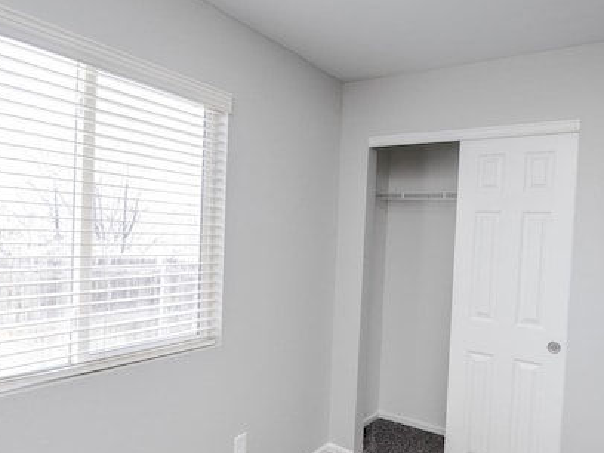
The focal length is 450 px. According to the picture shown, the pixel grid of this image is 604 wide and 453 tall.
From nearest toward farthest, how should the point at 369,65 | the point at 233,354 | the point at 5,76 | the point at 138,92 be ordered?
the point at 5,76, the point at 138,92, the point at 233,354, the point at 369,65

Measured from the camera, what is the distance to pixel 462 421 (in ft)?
8.61

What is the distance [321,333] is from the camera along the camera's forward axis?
3.04 metres

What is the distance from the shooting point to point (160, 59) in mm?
2053

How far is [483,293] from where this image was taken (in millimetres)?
2586

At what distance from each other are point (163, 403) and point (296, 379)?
1.00 m

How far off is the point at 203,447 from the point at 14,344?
1.04 m

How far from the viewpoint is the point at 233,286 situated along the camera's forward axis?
2.39 m

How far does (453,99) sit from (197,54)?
1.48 m

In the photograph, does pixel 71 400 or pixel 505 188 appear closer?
pixel 71 400

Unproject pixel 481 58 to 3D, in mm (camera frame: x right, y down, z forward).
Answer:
(1037, -959, 2567)

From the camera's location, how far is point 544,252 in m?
2.38

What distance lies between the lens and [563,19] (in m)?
2.07

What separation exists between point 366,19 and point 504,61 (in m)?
0.88

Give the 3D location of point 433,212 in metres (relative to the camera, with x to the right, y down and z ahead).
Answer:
(1.03, -0.11, 3.47)

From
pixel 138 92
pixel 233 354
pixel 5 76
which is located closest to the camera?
pixel 5 76

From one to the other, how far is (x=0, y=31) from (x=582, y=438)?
9.90 ft

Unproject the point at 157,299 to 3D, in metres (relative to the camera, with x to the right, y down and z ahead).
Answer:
(-0.65, 0.34, 2.11)

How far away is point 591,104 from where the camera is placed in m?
2.25

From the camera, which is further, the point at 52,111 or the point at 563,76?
the point at 563,76

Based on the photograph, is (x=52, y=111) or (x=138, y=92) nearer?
(x=52, y=111)

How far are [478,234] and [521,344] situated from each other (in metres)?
0.67

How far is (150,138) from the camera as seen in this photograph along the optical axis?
206cm
